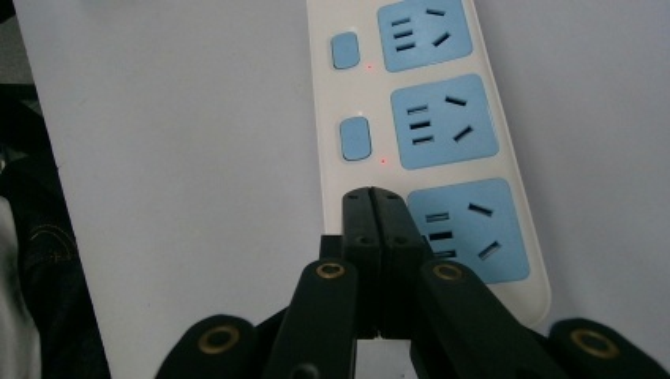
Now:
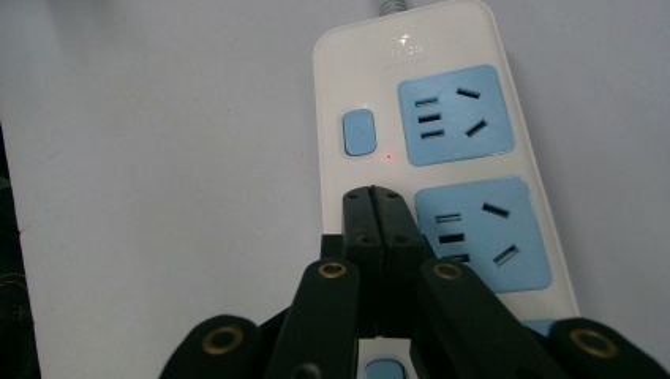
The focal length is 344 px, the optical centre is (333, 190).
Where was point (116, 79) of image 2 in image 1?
[133, 34]
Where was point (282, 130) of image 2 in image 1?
[282, 66]
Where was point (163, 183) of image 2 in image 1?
[180, 118]
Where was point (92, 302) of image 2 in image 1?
[123, 219]
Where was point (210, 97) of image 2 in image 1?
[219, 43]
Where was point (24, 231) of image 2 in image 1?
[61, 166]
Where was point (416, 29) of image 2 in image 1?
out of view
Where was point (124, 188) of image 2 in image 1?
[145, 125]
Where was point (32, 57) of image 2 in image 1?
[56, 20]
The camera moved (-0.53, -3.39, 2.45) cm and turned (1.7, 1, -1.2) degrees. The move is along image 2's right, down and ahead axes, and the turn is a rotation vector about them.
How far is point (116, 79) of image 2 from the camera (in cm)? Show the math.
Match in image 1: (133, 34)
Lens distortion: small
Corrected for the turn = (133, 34) rotated by (-1.7, -1, 1.2) degrees = (131, 40)
Disparity in y = 40 − 79 = -39 px
Pixels from centre = 40 − 190 = -150 px
Depth = (focal length × move down − pixels from centre × move ahead) ÷ disparity = (344 × (-3.39) − (-150) × 2.45) ÷ (-39) = (-1166.16 − (-367.5)) ÷ (-39) = -798.66 ÷ (-39) = 20.5 cm
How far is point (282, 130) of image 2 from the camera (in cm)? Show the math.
Match in image 1: (282, 66)
Lens distortion: small
Corrected for the turn = (282, 66) rotated by (-1.7, -1, 1.2) degrees = (279, 76)
Disparity in y = 76 − 130 = -54 px
Pixels from centre = 76 − 190 = -114 px
Depth = (focal length × move down − pixels from centre × move ahead) ÷ disparity = (344 × (-3.39) − (-114) × 2.45) ÷ (-54) = (-1166.16 − (-279.3)) ÷ (-54) = -886.86 ÷ (-54) = 16.4 cm
